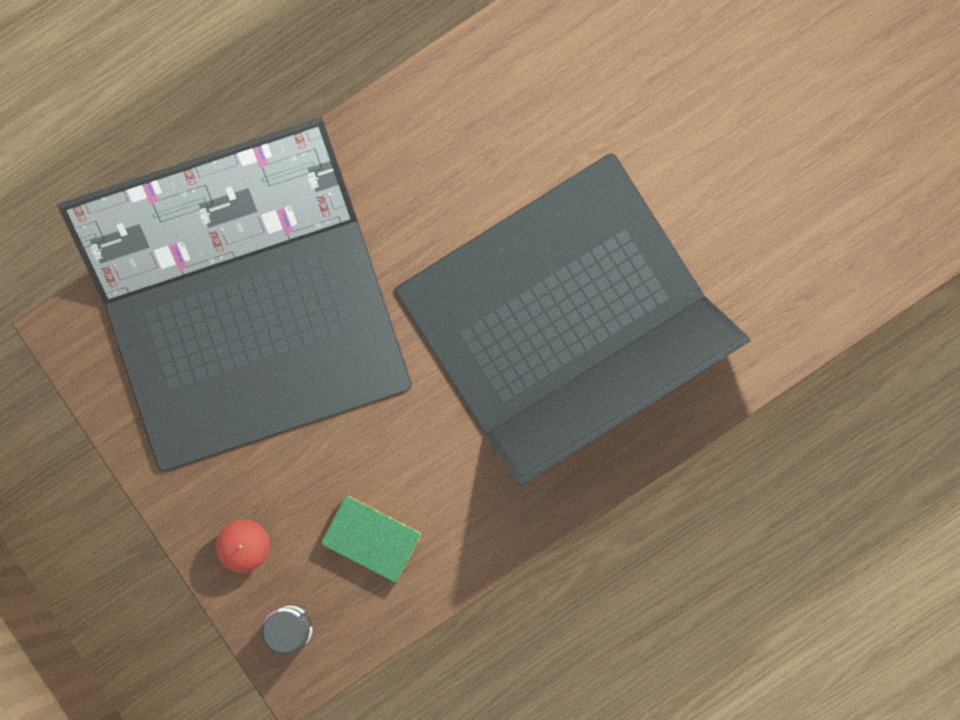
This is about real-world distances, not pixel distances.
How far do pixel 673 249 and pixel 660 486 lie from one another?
2.595ft

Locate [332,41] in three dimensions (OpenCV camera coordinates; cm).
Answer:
(-23.3, -50.3, 497.2)

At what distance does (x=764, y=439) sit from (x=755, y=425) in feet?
0.09

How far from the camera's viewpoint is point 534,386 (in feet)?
13.84

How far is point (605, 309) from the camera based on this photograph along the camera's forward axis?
13.852ft

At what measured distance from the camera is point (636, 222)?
422.9 centimetres

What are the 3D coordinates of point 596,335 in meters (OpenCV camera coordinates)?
(0.156, -0.033, 4.220)

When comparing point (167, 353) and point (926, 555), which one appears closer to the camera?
point (167, 353)

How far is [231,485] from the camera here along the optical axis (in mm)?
4224

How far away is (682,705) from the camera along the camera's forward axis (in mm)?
4921

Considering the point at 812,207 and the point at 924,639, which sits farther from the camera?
the point at 924,639

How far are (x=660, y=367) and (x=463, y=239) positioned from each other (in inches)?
13.56

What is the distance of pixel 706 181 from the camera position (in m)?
4.24

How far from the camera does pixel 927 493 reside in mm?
4936

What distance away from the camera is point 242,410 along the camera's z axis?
4.22 metres

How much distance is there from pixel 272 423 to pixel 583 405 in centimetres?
42.6
